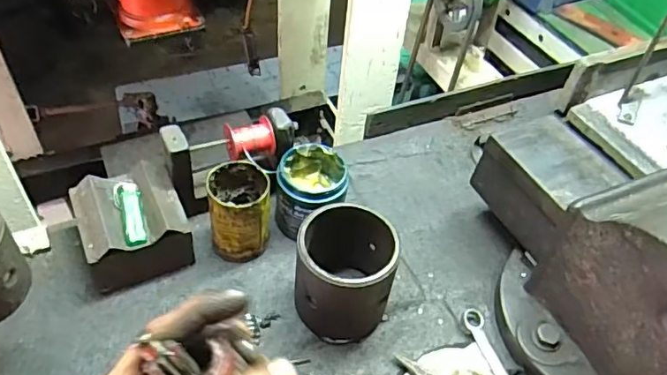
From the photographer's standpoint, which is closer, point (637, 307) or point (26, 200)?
point (637, 307)

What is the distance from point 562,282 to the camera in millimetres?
620

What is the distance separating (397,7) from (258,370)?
28.94 inches

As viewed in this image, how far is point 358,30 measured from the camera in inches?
34.95

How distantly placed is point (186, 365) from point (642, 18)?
1.385 m

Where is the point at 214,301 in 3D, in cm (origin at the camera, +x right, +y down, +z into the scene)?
(-6.0, 5.7, 27.4)

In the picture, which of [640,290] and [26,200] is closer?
[640,290]

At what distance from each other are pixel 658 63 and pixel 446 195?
1.704 feet

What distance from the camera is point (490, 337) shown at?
0.669 m

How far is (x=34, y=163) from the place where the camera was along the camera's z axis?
1130 mm

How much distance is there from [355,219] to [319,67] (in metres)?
0.710

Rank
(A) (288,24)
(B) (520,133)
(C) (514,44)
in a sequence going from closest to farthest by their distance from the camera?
(B) (520,133) < (A) (288,24) < (C) (514,44)

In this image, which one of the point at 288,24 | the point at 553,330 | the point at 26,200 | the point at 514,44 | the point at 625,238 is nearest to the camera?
the point at 625,238

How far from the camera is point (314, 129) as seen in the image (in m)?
1.381

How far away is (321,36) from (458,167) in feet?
1.706

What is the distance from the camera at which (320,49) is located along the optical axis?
1.256 metres

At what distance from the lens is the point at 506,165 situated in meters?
0.683

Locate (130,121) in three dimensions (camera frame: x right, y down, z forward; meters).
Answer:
(-0.549, -0.179, 1.458)

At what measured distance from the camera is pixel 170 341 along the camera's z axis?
260 mm

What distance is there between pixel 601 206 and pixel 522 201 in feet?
0.395

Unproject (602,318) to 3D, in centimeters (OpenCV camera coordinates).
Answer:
(27.8, 13.5, 58.1)

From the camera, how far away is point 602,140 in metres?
0.922

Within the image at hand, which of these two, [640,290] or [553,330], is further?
[553,330]
